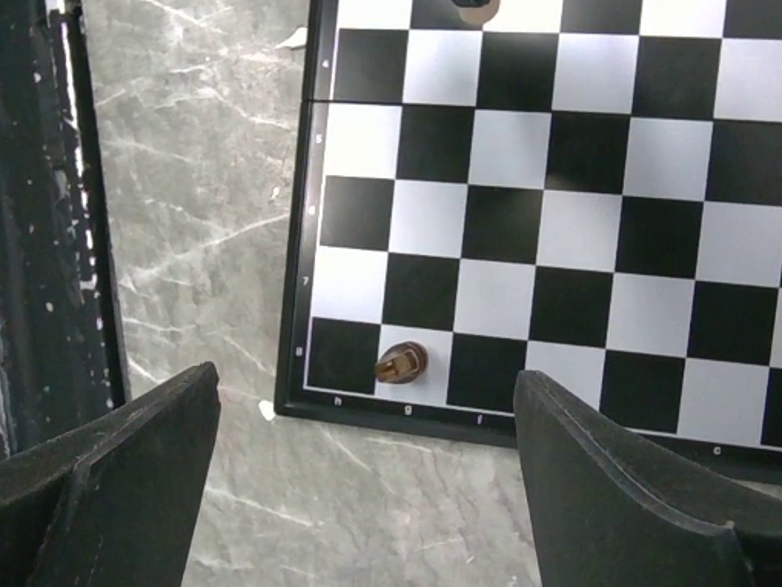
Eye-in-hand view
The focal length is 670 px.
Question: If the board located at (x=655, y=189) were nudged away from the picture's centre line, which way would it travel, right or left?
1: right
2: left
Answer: 1

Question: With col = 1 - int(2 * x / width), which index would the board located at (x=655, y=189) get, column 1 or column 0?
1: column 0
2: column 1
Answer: 1

